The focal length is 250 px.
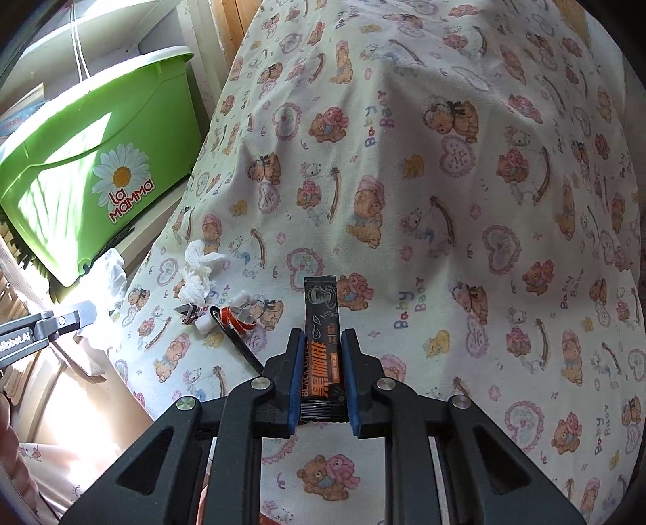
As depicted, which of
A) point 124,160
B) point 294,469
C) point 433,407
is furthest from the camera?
point 124,160

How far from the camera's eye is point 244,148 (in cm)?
20.5

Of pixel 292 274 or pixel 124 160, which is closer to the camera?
pixel 292 274

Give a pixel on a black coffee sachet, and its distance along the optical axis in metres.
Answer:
(321, 323), 0.119 metres

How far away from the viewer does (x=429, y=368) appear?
0.421 feet

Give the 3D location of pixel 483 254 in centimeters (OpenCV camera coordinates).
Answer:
(11.7, -1.3, 15.4)

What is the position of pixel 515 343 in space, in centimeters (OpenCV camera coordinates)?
(13.8, 5.1, 13.2)

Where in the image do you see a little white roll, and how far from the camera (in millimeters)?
(204,323), 185 millimeters

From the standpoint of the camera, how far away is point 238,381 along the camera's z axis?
0.511 feet

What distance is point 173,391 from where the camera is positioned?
153 mm

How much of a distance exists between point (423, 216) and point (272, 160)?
5.26 inches

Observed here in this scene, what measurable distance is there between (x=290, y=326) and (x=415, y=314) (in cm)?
9.1

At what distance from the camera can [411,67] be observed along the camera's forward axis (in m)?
0.115

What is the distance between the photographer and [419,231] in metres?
0.159

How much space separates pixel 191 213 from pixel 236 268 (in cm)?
8.5

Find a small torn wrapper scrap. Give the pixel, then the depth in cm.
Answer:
[185,311], 18.5 cm

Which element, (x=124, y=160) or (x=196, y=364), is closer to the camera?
(x=196, y=364)

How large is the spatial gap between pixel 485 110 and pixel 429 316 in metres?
0.145

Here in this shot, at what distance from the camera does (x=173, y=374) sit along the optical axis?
0.164 metres

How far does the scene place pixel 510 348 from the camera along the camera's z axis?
0.429 feet
